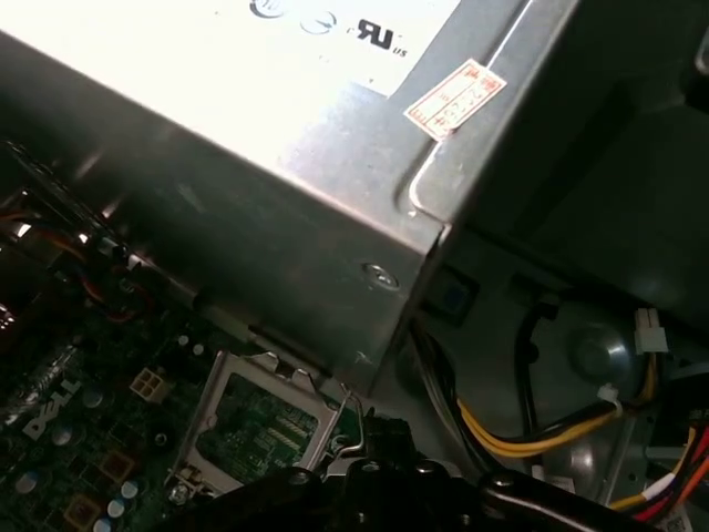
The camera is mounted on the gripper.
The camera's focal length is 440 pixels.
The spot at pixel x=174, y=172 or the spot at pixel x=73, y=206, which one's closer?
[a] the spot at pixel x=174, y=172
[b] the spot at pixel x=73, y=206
[a] the spot at pixel x=174, y=172
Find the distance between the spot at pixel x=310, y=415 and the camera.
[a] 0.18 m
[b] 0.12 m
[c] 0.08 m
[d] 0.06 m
[a] 0.18 m
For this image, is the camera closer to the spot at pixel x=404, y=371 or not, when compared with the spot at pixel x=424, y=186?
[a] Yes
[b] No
[b] No
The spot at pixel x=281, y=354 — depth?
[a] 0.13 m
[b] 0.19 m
[b] 0.19 m
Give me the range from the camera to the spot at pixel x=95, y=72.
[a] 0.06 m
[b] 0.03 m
[a] 0.06 m
